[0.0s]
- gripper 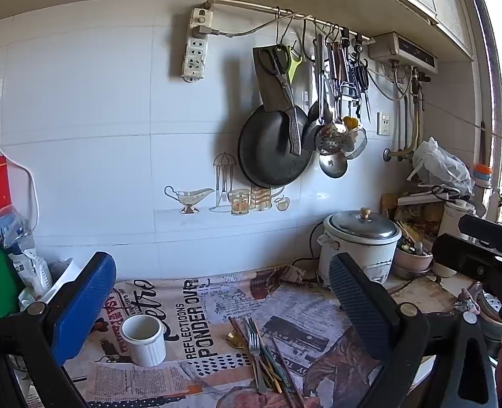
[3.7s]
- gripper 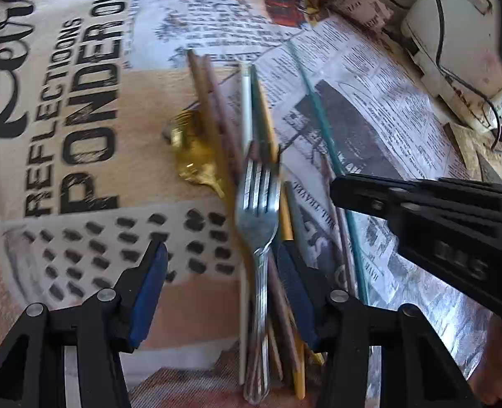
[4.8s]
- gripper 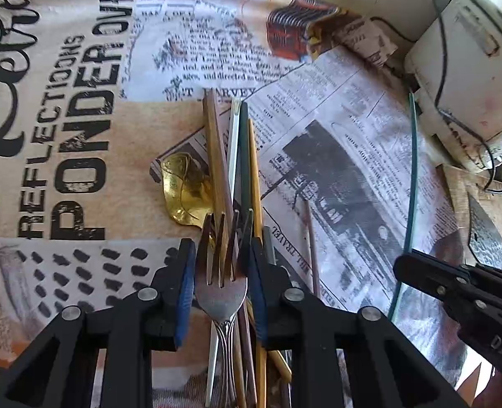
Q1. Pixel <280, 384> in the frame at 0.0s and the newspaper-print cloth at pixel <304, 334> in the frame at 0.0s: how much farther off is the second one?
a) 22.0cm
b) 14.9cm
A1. b

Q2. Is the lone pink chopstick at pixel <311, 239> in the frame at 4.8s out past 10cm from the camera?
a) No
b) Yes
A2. b

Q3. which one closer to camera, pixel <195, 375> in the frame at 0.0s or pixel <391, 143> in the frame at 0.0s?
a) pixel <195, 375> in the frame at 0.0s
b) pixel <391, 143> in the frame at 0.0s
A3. a

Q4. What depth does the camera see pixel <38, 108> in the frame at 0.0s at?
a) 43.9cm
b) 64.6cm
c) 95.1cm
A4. a

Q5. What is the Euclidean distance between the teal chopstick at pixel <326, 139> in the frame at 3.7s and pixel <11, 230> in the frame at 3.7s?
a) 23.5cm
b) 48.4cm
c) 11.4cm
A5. a

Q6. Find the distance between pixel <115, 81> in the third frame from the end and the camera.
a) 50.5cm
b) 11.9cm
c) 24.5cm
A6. a

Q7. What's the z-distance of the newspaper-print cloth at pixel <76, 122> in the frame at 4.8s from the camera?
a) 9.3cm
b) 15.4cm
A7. b

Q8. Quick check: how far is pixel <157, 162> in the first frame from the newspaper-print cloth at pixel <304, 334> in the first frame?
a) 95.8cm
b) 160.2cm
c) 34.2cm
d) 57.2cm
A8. d

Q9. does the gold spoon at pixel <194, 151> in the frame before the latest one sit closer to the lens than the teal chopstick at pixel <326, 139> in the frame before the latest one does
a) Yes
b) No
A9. a

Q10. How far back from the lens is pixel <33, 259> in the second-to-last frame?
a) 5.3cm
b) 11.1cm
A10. b

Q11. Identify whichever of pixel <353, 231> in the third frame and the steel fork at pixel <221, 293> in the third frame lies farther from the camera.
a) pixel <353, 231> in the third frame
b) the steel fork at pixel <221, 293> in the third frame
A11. a

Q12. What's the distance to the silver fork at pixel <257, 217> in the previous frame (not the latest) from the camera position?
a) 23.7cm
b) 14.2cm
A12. b

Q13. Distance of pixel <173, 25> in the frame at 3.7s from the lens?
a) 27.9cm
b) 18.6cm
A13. b

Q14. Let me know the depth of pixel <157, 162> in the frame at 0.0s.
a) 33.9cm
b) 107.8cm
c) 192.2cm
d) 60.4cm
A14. d

